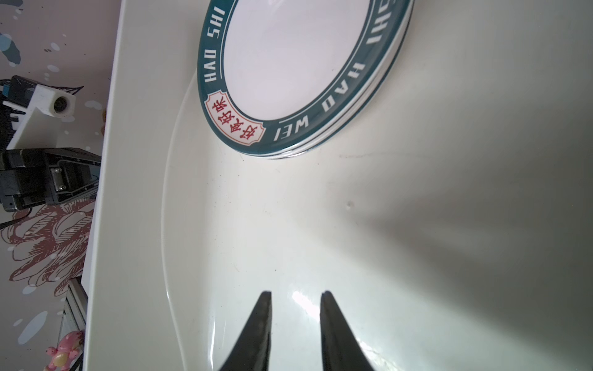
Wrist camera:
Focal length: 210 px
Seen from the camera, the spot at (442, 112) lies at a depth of 115mm.
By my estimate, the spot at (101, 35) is 445mm from the camera.
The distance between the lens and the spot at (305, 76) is 142mm.
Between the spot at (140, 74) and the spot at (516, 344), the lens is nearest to the spot at (516, 344).
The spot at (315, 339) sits 145mm from the camera.
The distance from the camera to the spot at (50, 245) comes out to 453mm.
